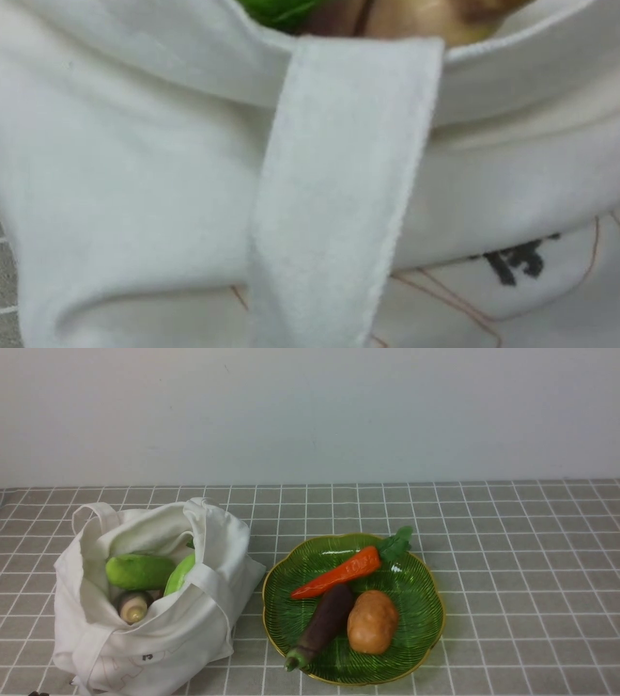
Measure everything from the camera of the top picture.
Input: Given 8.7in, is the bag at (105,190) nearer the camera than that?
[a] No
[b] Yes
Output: [b] Yes
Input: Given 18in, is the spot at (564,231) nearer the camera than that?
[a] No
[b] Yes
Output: [b] Yes
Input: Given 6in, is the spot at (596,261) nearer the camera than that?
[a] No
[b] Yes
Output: [a] No
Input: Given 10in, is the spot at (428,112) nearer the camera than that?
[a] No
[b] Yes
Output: [b] Yes
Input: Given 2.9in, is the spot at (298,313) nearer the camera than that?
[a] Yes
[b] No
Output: [b] No
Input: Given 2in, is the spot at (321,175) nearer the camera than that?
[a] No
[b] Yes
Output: [a] No
